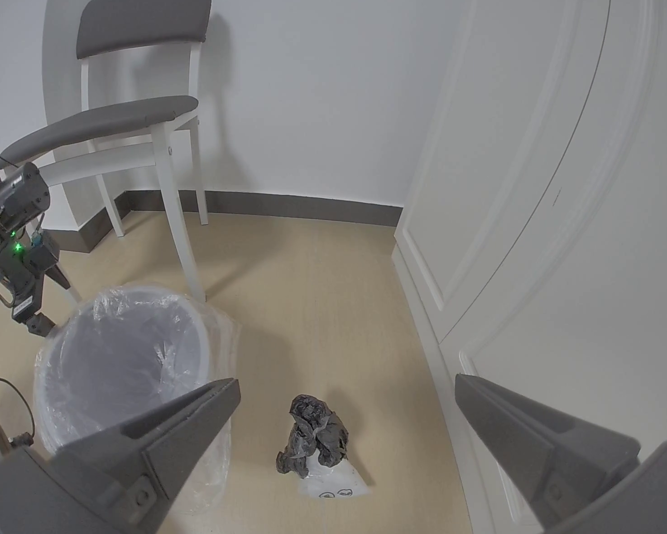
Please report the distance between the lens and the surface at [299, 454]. I'd say 272 millimetres.
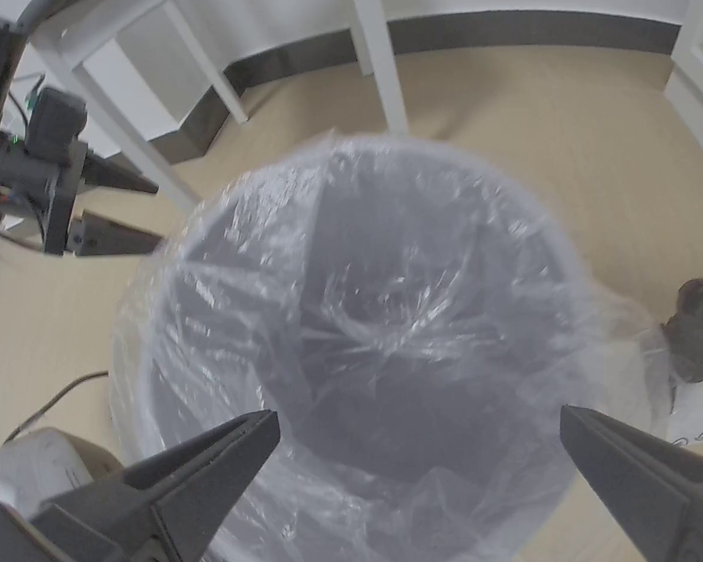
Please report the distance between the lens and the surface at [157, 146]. I'd say 670 millimetres.
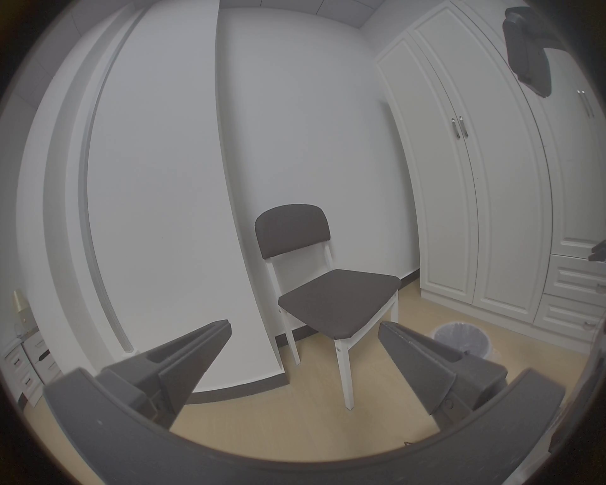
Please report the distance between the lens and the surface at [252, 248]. I'd say 829 millimetres.
